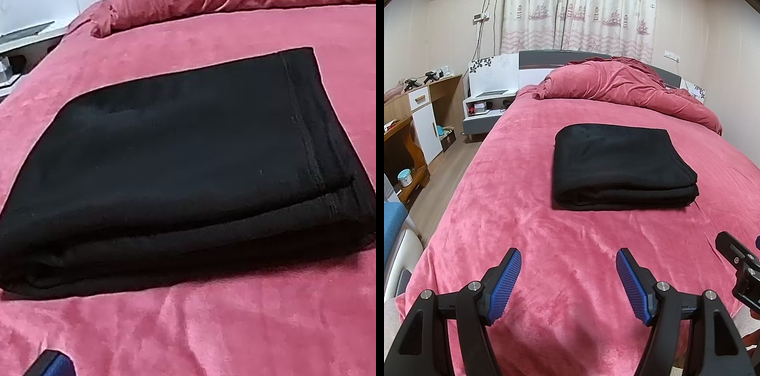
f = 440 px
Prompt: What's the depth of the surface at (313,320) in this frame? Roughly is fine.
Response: ~28 cm

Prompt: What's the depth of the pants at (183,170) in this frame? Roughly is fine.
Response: ~32 cm

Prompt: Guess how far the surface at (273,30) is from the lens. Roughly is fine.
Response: ~90 cm

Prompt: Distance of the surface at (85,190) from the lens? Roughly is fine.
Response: ~33 cm

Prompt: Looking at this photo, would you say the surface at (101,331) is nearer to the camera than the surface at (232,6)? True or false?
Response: True

